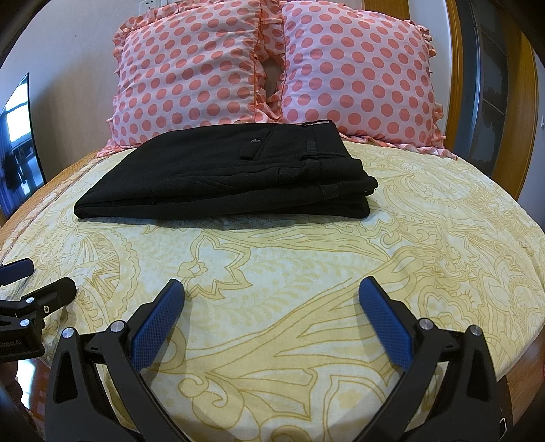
Is the gap between the camera and the spot at x=346, y=334 smaller than 2 inches? (Y/N)
Answer:
N.
What is the depth value of the spot at x=111, y=277?
Answer:
4.5 inches.
Depth of the spot at x=255, y=56 from the viewer?
Answer:
15.2 inches.
In this picture, how far from the camera is the spot at x=201, y=175?
Answer:
6.3 inches.
Say the depth of the spot at x=300, y=358.
Answer:
3.2 inches.
The spot at x=300, y=67 — depth?
Answer:
14.0 inches.
Depth to the spot at x=125, y=130, please.
Answer:
16.1 inches.
Quick check: how far is the spot at x=300, y=358 from the spot at x=346, y=334?
Answer:
1.0 inches.
